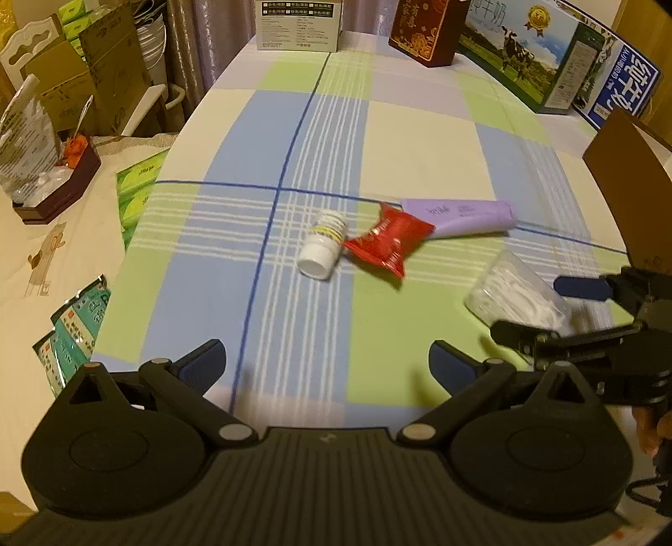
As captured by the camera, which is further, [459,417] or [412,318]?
[412,318]

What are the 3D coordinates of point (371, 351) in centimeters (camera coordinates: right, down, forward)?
(2.9, 5.5, 20.9)

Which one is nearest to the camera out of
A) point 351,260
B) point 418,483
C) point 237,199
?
point 418,483

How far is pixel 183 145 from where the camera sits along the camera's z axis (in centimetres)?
29.4

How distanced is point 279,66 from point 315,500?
1.588 ft

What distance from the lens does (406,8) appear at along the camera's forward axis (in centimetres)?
37.4

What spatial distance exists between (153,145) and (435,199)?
71.9 centimetres

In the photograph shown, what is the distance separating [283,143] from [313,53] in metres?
0.245

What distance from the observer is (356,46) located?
1.456 ft

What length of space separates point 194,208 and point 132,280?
83 millimetres

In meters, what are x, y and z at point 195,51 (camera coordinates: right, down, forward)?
(-0.604, -0.995, 1.074)

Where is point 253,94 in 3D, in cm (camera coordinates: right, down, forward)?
(-9.4, -22.1, 34.4)

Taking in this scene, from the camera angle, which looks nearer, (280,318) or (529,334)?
(529,334)

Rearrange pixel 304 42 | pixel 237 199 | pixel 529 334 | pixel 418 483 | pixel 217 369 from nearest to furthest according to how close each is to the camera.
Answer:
pixel 418 483 → pixel 217 369 → pixel 529 334 → pixel 237 199 → pixel 304 42

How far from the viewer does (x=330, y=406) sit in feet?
0.616

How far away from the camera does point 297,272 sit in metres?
0.234

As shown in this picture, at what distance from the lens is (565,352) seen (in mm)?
131

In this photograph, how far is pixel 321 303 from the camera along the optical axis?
0.735ft

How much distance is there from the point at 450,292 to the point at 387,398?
9.8 centimetres

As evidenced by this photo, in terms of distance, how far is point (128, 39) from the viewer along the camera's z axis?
676 millimetres

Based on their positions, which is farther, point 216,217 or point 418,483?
point 216,217

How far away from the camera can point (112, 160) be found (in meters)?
0.653

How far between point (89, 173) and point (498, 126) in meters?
0.890
